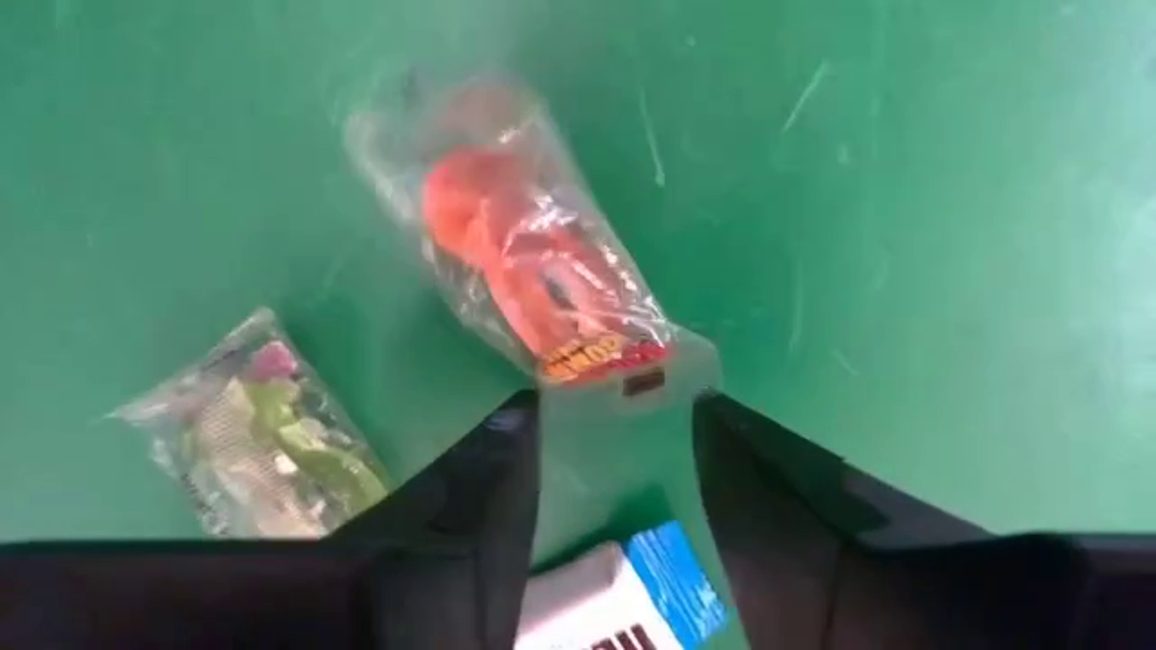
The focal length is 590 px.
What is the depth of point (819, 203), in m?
0.112
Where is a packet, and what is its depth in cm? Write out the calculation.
Position in the image: (259, 443)
Edges: (190, 497), (331, 395)
Size in the image = sqrt((331 - 190)^2 + (497 - 395)^2) = 174 px
Real size: about 3.2 cm
Distance = focal length * real size / size in the image = 590 * 3.2 / 174 = 10.9 cm
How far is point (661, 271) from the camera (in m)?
0.112
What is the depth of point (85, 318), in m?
0.107
